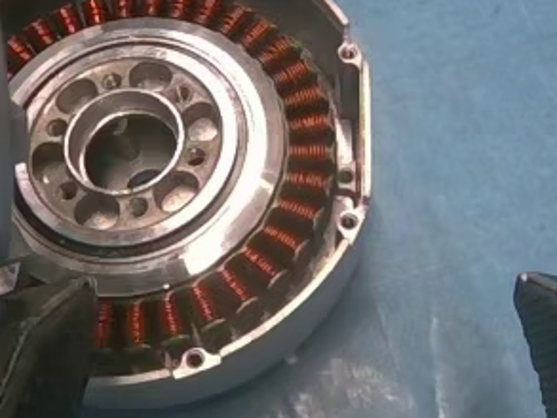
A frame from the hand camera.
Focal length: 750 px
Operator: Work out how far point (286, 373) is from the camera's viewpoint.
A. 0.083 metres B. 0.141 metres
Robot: B
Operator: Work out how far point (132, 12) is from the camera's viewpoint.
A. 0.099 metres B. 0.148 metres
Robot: B
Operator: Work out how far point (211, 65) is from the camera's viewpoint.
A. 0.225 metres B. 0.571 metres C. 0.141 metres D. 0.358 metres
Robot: C
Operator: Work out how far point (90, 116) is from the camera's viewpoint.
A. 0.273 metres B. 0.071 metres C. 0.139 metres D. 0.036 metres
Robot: C
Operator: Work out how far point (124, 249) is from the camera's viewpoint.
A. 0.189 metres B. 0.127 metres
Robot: B
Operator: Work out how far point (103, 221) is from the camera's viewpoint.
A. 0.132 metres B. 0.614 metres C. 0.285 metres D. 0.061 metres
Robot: A
